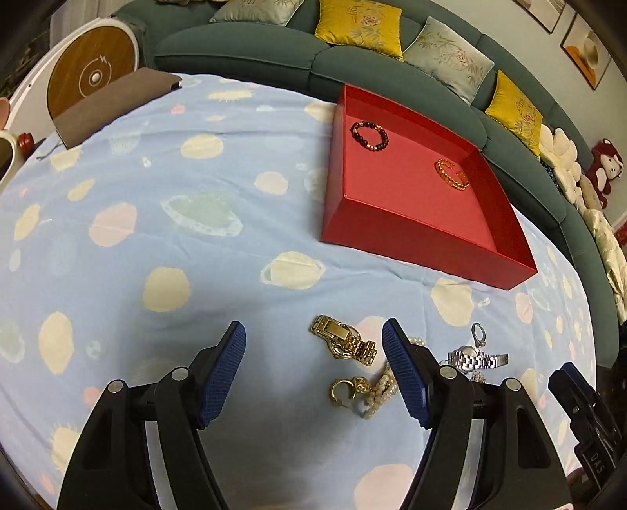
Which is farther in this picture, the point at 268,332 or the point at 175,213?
the point at 175,213

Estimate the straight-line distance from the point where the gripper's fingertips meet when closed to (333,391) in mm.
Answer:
44

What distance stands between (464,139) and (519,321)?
27.9cm

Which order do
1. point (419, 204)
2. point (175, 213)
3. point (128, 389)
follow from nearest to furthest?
point (128, 389)
point (175, 213)
point (419, 204)

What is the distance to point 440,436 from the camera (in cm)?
4.6

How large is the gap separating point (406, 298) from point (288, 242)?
0.10 meters

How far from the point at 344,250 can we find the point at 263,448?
14.7 cm

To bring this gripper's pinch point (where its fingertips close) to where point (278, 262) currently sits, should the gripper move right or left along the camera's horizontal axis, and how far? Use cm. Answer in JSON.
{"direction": "left", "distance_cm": 2.5}

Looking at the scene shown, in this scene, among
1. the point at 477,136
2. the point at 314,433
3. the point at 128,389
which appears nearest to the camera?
the point at 128,389

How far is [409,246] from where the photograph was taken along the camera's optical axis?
174 millimetres

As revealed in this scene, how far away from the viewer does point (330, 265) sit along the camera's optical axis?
17.6 cm

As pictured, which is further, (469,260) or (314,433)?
(469,260)

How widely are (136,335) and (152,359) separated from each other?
0.02 metres

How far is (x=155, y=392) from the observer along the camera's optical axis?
5.8cm

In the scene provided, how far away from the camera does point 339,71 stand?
2.021ft

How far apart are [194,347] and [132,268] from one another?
0.07m

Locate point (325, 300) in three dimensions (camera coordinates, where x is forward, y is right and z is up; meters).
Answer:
(0.161, 0.007, -0.025)

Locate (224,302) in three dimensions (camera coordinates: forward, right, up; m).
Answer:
(0.142, -0.056, -0.024)

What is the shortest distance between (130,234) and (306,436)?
0.18m

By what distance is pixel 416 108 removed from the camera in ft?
2.12

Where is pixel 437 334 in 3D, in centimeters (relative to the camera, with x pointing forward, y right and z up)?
(17.1, 9.8, -5.6)

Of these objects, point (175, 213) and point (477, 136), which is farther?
point (477, 136)

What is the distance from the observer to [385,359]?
0.499 feet

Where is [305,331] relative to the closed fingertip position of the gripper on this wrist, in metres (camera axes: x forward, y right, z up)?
(0.017, -0.006, -0.007)

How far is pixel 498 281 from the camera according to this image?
0.20 metres

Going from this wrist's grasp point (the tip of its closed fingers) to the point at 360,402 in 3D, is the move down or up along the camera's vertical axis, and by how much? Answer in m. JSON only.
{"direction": "down", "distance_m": 0.053}

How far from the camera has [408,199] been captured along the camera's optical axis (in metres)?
0.24
